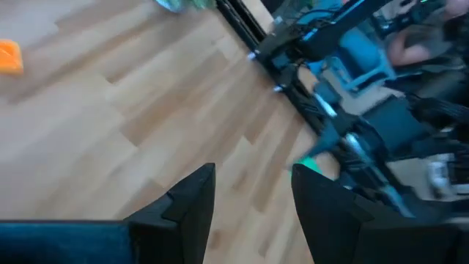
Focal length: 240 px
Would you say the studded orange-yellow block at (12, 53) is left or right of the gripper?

left

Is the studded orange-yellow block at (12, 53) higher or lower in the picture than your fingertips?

higher

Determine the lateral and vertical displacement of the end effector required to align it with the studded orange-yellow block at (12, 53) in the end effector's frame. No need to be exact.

left: 28 centimetres and up: 5 centimetres

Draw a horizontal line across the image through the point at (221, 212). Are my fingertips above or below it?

above

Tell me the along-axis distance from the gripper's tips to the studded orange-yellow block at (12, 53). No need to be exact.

20 centimetres

